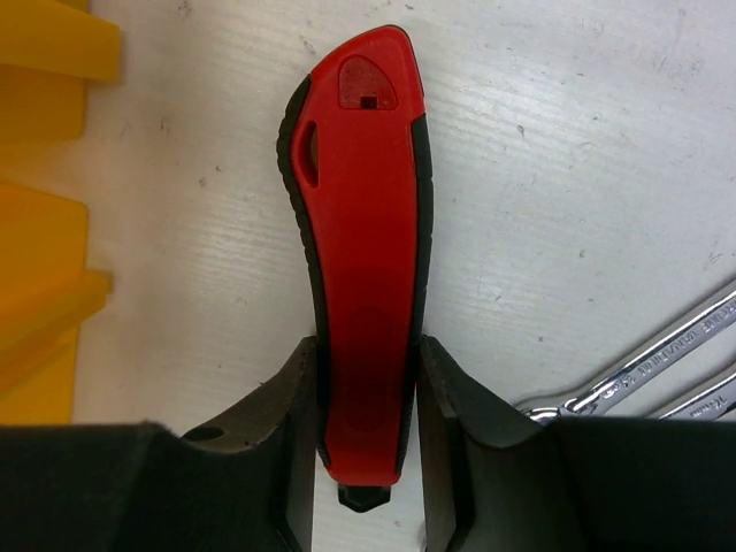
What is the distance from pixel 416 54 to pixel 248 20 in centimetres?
4.6

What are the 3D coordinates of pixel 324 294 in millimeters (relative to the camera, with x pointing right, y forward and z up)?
(-13, 123, -4)

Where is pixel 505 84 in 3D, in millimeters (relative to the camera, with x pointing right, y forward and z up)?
(37, 126, 55)

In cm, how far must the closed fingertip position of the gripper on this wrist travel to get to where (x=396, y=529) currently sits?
8.2

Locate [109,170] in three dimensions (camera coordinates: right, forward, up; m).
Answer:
(-0.078, 0.133, 0.032)

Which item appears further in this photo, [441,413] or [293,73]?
[293,73]

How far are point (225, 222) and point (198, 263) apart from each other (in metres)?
0.017

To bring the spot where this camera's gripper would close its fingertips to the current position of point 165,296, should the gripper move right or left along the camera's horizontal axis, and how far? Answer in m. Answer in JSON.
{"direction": "left", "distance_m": 0.066}

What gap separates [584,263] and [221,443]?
0.132 m

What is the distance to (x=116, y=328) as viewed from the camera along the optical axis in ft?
0.489

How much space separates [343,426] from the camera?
0.138 m

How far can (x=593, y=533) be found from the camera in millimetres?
31

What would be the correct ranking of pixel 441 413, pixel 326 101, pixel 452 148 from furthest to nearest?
pixel 452 148
pixel 326 101
pixel 441 413

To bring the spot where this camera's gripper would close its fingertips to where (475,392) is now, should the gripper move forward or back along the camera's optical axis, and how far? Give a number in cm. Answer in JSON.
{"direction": "back", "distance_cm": 5.4}

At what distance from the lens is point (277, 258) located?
0.142 meters

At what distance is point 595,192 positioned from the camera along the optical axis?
0.136 meters

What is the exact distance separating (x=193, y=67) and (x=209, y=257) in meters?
0.055

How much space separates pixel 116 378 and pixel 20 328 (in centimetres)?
6.3

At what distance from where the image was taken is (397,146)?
10.8 cm

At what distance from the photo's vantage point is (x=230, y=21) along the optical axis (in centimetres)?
12.0

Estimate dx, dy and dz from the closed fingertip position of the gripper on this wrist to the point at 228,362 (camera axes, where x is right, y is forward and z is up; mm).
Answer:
(-48, 5, -5)

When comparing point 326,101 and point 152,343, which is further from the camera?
point 152,343

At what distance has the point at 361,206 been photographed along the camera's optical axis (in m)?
0.113

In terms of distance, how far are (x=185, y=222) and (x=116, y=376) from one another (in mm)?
62

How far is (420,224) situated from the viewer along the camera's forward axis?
116mm

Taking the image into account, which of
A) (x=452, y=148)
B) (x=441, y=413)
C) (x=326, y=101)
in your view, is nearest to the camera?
(x=441, y=413)

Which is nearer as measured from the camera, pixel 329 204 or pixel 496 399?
pixel 496 399
